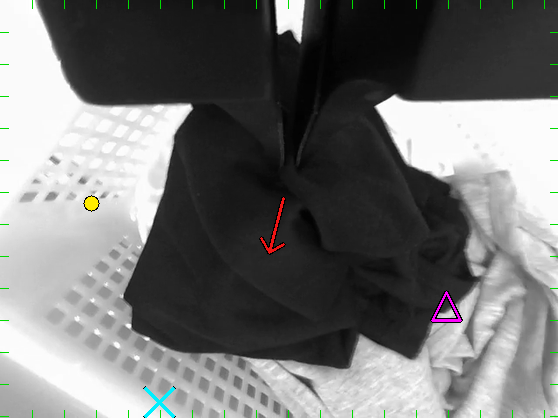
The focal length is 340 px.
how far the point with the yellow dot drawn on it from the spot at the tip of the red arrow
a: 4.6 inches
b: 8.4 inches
a: 4.6 inches
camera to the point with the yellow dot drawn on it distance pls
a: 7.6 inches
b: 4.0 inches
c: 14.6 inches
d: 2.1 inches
a: 7.6 inches
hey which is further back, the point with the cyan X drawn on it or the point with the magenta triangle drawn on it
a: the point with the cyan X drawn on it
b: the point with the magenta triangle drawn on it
b: the point with the magenta triangle drawn on it
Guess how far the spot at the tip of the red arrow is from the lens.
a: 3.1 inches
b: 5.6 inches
b: 5.6 inches
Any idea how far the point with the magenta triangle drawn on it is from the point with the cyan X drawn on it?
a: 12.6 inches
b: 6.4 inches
b: 6.4 inches
